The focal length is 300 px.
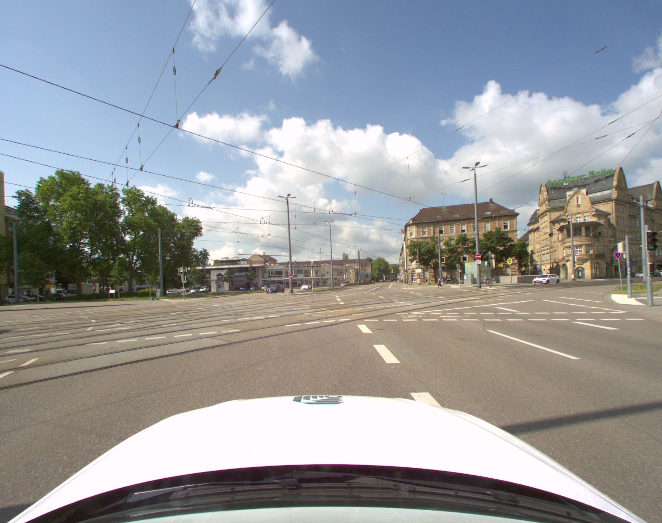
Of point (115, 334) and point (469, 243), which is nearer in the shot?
point (115, 334)

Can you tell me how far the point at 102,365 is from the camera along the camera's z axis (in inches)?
209

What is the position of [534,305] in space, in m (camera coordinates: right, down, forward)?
(9.60, 2.13, 14.84)

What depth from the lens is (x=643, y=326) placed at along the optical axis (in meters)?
9.03

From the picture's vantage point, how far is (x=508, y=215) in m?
74.3

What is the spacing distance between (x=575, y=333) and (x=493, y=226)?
75.1 meters

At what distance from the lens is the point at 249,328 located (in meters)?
9.71

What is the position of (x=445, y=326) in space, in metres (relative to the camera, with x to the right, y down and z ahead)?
(3.39, 1.97, 9.16)

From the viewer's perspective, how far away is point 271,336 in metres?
7.90

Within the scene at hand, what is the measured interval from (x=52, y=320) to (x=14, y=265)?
42.9m

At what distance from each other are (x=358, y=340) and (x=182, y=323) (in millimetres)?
7776

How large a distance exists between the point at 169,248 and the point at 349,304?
153ft

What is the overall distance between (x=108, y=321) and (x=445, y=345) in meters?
14.8

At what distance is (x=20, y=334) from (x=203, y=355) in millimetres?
9406

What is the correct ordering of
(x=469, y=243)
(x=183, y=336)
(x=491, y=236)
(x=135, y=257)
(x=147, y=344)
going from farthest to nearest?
(x=469, y=243) → (x=491, y=236) → (x=135, y=257) → (x=183, y=336) → (x=147, y=344)

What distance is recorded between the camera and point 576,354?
597 cm

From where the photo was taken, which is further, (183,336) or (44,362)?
(183,336)

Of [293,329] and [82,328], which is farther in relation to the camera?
[82,328]

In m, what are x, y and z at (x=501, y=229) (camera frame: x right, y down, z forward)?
(35.98, -6.42, 66.83)

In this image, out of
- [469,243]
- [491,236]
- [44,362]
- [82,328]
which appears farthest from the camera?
[469,243]

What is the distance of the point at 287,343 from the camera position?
708cm

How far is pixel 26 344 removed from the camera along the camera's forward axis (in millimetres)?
7865

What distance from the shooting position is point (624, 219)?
8065 centimetres
